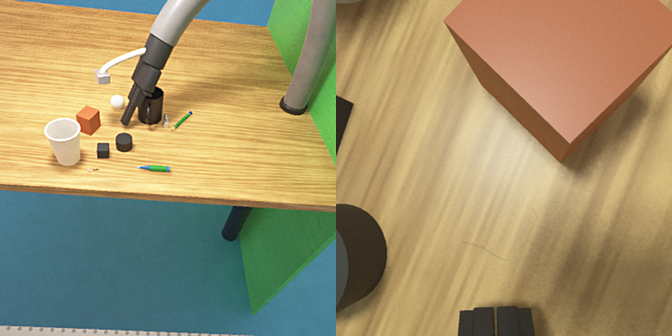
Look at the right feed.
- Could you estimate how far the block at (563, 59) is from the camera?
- 0.092 meters
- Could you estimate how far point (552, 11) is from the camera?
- 0.093 meters
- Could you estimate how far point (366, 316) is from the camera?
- 0.152 meters
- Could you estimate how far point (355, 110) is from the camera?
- 0.161 meters
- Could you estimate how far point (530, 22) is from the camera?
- 0.093 meters
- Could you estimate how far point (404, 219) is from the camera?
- 0.154 meters
